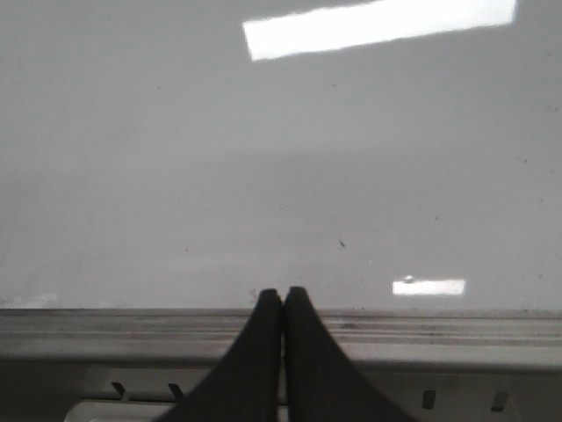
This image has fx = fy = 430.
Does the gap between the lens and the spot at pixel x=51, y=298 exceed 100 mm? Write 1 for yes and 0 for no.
1

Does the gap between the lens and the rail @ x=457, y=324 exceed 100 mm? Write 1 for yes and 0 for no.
1

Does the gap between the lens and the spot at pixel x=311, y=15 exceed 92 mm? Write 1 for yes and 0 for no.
1

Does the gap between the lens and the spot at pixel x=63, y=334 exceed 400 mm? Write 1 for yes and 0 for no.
0

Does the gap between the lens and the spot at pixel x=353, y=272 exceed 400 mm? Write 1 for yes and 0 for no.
0

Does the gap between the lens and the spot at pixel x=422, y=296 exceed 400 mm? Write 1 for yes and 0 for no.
0

